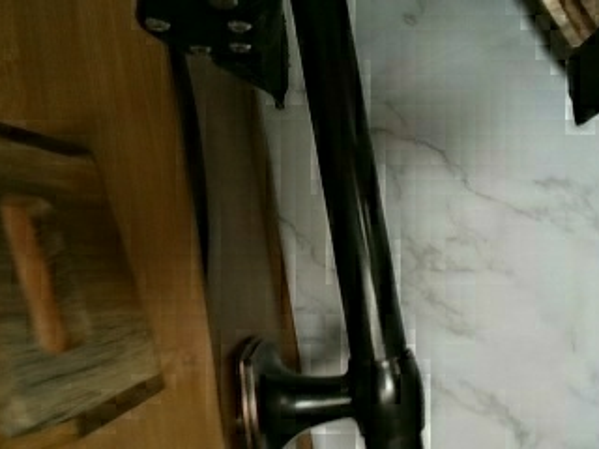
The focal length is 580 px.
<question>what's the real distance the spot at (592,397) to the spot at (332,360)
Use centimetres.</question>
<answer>approx 12.6 cm</answer>
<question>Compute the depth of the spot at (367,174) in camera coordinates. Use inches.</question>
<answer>I'd say 8.5 in.</answer>
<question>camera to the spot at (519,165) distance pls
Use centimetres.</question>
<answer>That's 28.3 cm.</answer>
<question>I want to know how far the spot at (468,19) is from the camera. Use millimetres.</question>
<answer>I'd estimate 289 mm.</answer>
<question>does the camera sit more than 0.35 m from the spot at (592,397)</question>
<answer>Nope.</answer>
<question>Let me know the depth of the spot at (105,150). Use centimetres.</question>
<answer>18.4 cm or so.</answer>
